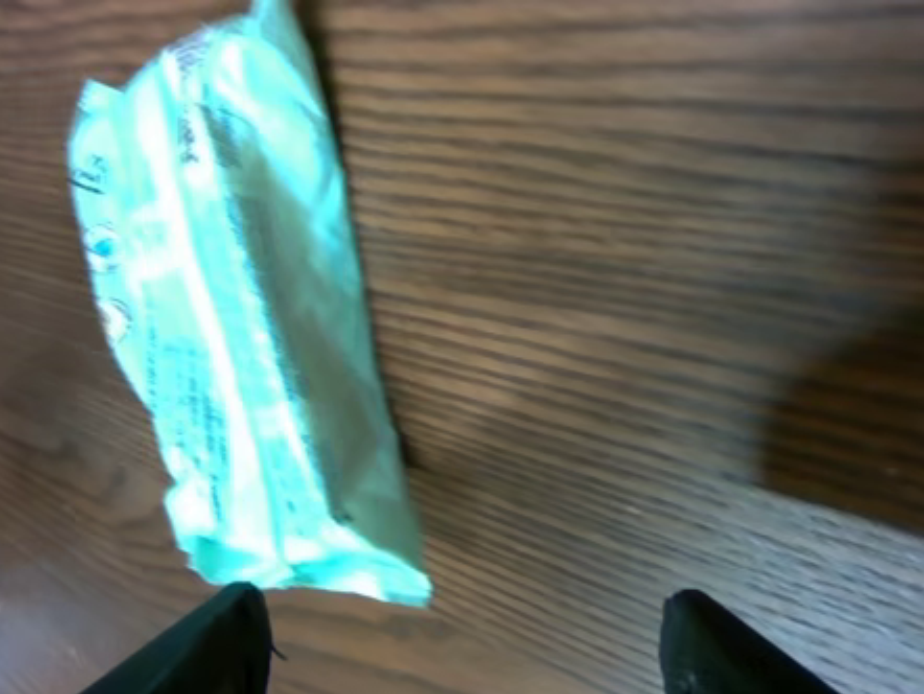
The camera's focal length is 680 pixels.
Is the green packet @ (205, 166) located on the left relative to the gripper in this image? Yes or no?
Yes
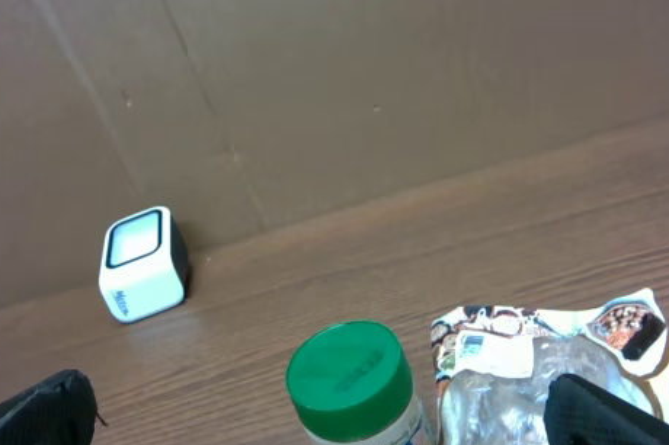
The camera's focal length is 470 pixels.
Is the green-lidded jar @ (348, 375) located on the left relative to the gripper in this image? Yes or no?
No
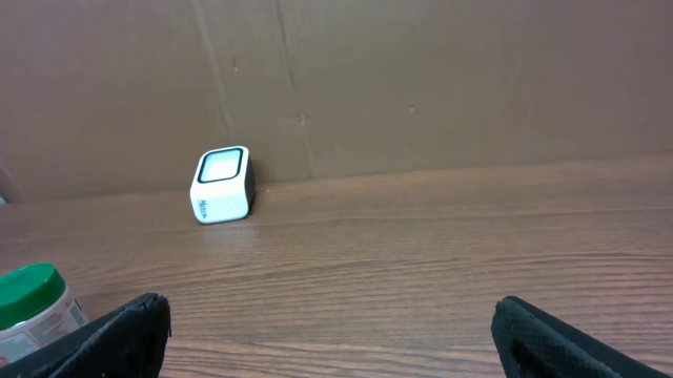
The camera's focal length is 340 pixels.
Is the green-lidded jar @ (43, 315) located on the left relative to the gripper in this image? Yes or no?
Yes
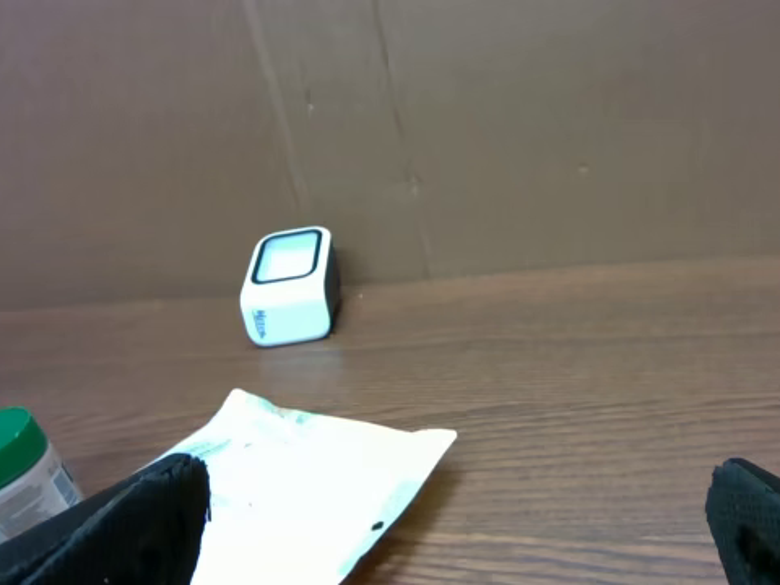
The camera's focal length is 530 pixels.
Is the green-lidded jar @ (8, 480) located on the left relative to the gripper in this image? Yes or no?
Yes
